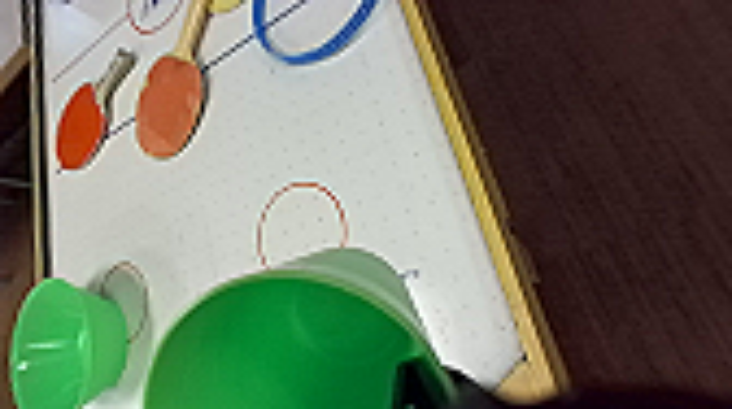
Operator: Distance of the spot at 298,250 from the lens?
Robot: roughly 0.447 m
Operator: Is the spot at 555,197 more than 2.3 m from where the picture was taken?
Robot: no
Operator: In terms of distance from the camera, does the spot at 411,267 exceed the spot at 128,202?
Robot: no
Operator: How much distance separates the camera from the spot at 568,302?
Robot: roughly 0.976 m
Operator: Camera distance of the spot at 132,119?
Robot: roughly 0.645 m
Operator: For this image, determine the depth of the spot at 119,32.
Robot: roughly 0.702 m
